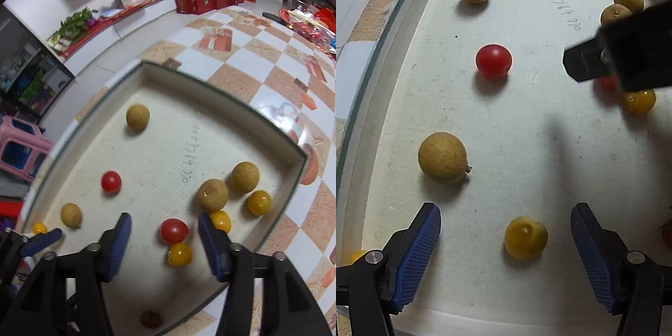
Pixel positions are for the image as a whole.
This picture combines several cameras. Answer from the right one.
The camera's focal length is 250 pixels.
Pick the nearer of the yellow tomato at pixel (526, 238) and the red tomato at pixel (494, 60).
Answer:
The yellow tomato.
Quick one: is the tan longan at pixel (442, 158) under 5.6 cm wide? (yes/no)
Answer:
Yes.
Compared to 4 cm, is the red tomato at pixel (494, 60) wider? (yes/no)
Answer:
No.
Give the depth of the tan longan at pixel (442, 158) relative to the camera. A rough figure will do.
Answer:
~12 cm.
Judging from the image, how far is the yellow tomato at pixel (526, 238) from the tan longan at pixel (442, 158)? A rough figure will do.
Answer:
~5 cm.
